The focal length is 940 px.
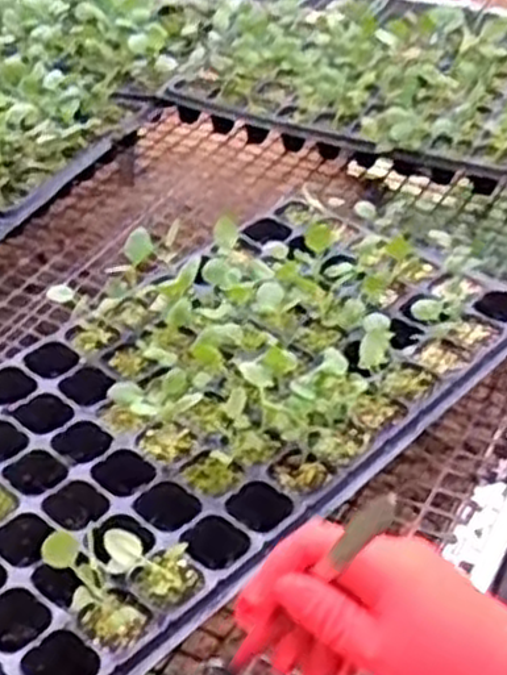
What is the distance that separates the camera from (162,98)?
3.441 ft

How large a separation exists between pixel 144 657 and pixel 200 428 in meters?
0.187

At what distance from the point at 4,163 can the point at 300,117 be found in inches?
12.47

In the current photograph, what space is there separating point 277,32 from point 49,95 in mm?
279

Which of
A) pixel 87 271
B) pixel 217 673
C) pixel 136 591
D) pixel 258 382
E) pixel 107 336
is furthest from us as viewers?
pixel 87 271

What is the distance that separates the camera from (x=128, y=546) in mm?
539

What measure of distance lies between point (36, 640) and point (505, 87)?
837 millimetres

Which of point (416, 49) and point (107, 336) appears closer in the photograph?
point (107, 336)

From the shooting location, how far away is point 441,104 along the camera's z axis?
1.053m

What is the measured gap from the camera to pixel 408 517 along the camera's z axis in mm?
650

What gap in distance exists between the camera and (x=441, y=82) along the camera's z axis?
1.056m

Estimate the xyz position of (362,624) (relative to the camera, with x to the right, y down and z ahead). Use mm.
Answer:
(46, 121, 392)

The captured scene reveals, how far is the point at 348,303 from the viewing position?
2.543 feet

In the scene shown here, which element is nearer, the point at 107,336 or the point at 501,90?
the point at 107,336

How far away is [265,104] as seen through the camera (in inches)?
41.52

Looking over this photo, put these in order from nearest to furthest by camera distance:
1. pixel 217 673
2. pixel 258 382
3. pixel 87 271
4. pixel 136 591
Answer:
pixel 217 673 < pixel 136 591 < pixel 258 382 < pixel 87 271

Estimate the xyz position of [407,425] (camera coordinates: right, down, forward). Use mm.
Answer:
(110, 64, 685)

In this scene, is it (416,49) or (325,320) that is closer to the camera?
(325,320)

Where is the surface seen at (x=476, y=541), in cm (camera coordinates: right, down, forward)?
(15.1, 14.0, 64.7)

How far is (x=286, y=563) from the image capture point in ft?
1.340

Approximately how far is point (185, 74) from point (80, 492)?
23.00 inches

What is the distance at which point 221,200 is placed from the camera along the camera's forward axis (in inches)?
45.80

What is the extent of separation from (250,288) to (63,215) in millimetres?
299
